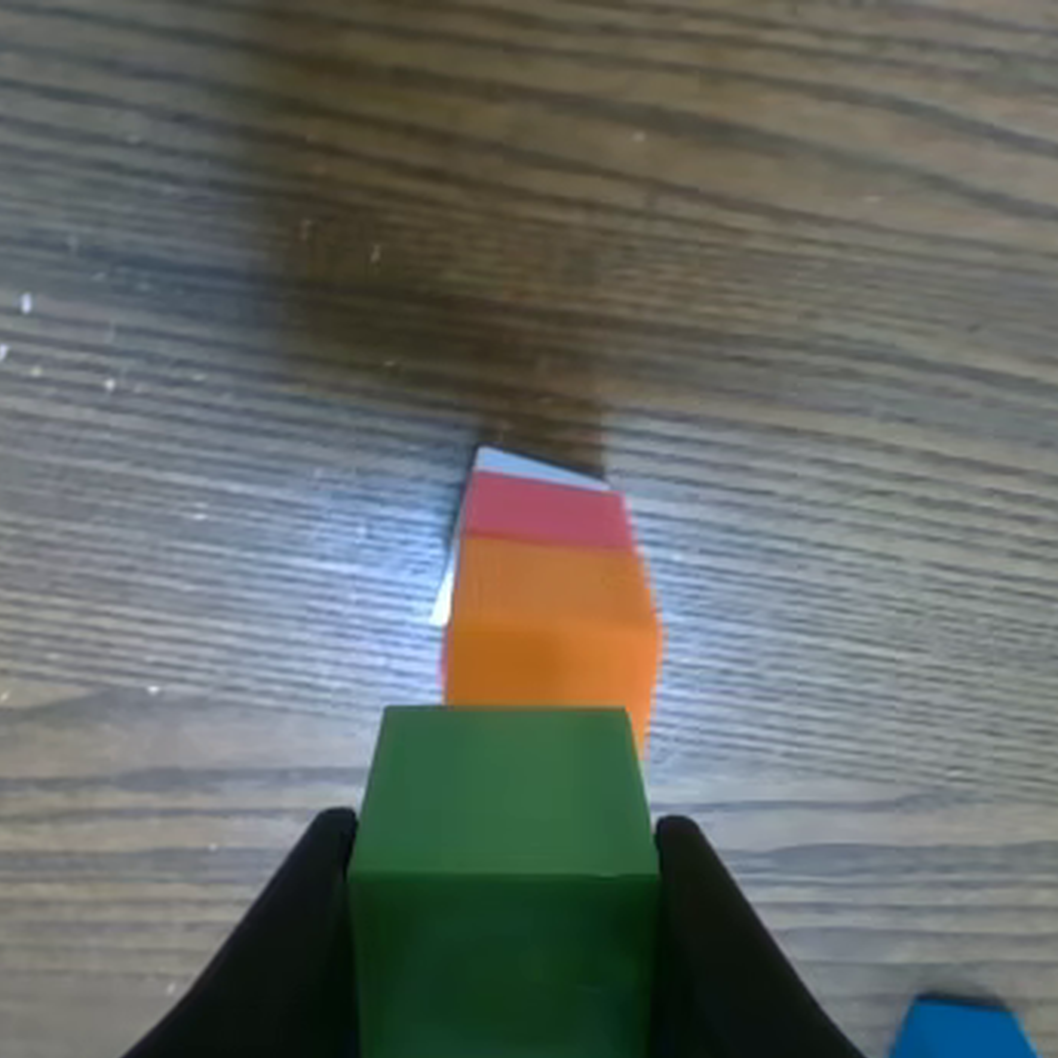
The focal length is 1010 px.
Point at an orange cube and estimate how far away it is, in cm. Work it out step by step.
Location: (553, 624)
Edges: (452, 616), (660, 654)
Size in the image = sqrt((660 - 452)^2 + (654 - 616)^2) = 211 px
Actual size ≈ 2.7 cm
Distance = focal length * actual size / size in the image = 1010 * 2.7 / 211 = 12.9 cm
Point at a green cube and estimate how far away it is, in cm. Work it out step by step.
Location: (507, 860)
Edges: (351, 901), (654, 901)
Size in the image = 654 - 351 = 303 px
Actual size ≈ 2.5 cm
Distance = focal length * actual size / size in the image = 1010 * 2.5 / 303 = 8.3 cm
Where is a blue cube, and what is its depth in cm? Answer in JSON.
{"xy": [964, 1053], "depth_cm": 22.5}
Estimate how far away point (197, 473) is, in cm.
19.3
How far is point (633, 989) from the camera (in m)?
0.09
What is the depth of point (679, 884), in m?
0.08
